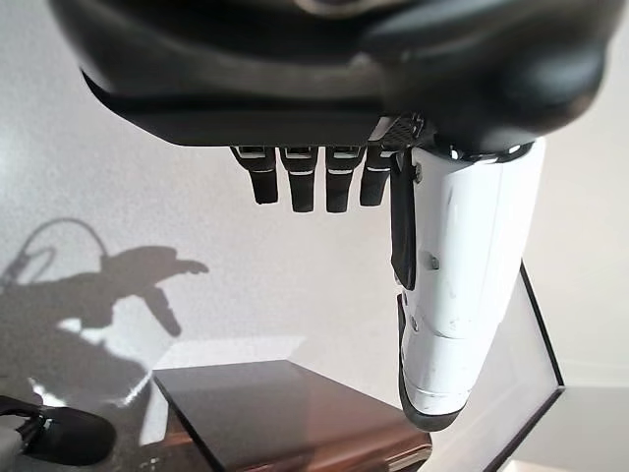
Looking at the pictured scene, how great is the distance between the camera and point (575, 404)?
1.40m

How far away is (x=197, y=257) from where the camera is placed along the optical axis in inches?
24.49

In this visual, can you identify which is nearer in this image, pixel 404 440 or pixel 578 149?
pixel 404 440

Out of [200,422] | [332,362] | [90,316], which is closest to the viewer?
[200,422]

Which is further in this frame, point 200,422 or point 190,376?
point 190,376

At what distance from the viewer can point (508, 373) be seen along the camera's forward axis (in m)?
1.32

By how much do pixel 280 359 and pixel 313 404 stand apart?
267 millimetres

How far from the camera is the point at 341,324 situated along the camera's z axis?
81.0 centimetres

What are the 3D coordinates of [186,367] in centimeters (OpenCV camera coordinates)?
(-24.3, 24.0, 56.6)

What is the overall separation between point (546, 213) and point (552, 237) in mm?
113

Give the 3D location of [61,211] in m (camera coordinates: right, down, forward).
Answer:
(-0.416, -0.033, 0.505)

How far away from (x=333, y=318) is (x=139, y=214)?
489 mm

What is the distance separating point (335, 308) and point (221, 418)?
475mm

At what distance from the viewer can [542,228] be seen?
1477mm

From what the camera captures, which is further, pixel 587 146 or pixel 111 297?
pixel 587 146

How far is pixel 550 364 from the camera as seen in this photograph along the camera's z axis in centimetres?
162.1

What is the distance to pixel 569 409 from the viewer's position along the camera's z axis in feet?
4.50

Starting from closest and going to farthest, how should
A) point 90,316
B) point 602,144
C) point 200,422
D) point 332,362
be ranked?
point 200,422
point 90,316
point 332,362
point 602,144

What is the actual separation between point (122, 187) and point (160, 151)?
0.338 feet

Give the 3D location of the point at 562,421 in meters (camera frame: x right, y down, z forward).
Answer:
(0.981, 0.774, 1.300)

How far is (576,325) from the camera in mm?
1482

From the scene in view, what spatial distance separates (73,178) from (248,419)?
0.47 m

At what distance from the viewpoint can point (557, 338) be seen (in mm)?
1558
